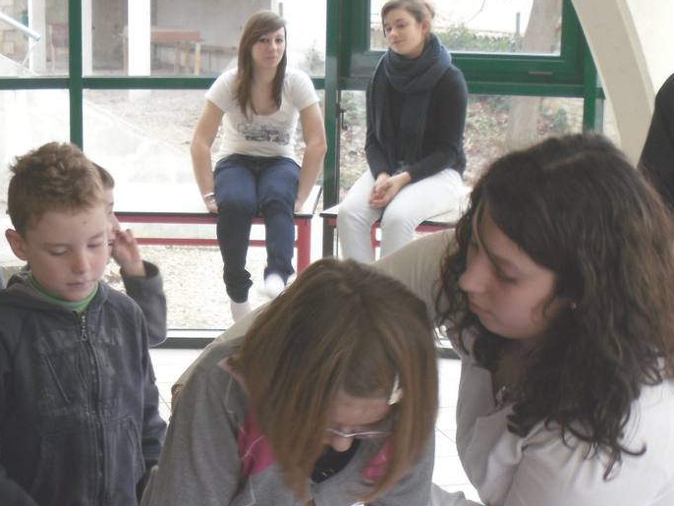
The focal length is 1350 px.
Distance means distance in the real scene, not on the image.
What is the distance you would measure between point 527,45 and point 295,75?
1.39 m

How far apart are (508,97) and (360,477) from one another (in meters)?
5.62

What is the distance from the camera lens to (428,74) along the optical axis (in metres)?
5.98

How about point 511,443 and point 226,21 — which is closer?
point 511,443

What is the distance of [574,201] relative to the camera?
5.64ft

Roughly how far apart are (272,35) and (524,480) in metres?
4.65

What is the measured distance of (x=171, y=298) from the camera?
7.49 m

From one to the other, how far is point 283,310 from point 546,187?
1.21ft

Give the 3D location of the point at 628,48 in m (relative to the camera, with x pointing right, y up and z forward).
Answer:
(1.20, 0.84, 5.79)

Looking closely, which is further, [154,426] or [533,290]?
[154,426]

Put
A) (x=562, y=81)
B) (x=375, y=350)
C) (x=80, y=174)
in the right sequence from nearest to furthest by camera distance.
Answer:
1. (x=375, y=350)
2. (x=80, y=174)
3. (x=562, y=81)

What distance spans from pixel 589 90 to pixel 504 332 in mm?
5348

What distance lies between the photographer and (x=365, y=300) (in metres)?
1.62

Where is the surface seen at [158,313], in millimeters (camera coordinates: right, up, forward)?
(-390, -133, 2941)

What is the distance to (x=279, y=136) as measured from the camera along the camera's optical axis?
642cm

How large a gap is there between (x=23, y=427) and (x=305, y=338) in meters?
1.12

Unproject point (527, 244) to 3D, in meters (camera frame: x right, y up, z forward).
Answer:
(0.24, 0.01, 1.73)

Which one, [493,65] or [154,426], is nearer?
[154,426]

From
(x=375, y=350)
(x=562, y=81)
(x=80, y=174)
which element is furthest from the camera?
(x=562, y=81)

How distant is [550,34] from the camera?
7.11 meters

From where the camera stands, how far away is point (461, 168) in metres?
6.22

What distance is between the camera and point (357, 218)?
20.2 feet

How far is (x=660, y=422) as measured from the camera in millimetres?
1755
